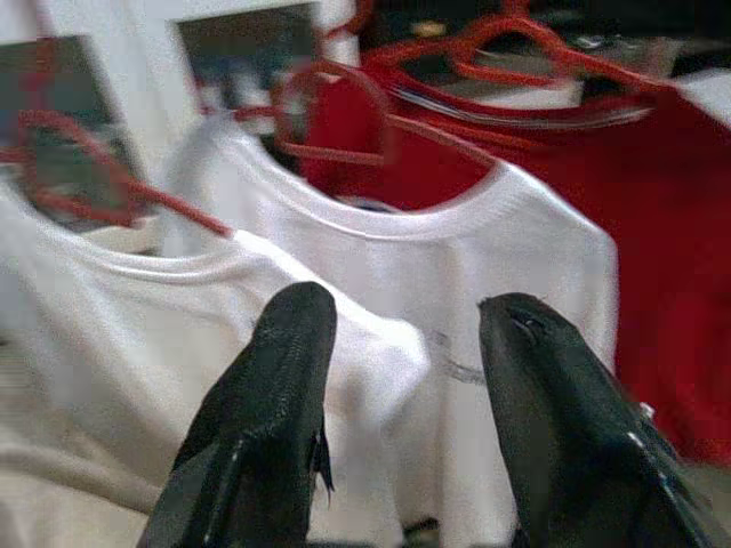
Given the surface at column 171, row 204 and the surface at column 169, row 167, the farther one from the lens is the surface at column 169, row 167.
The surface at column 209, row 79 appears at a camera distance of 850 millimetres.
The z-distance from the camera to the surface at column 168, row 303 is 278 millimetres.
